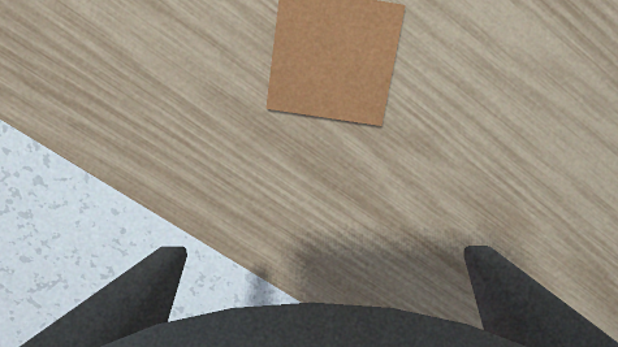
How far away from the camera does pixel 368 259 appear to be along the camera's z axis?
23.3 centimetres

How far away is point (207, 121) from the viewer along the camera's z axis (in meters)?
0.213

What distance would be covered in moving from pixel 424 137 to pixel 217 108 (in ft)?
0.277

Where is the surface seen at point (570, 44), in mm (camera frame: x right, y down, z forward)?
(102, -50, 201)

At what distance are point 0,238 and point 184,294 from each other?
0.081 m

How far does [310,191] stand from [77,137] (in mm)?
96

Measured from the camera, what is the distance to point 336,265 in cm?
23.4

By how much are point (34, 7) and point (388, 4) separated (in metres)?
0.130

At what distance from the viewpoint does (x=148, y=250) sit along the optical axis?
9.14 inches

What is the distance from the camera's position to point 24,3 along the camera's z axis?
0.652 ft

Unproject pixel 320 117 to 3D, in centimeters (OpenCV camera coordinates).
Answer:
(0.5, -2.2, 21.2)

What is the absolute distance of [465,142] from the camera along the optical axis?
0.214 meters

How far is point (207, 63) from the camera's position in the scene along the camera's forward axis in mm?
205

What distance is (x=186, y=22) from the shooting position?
200 mm
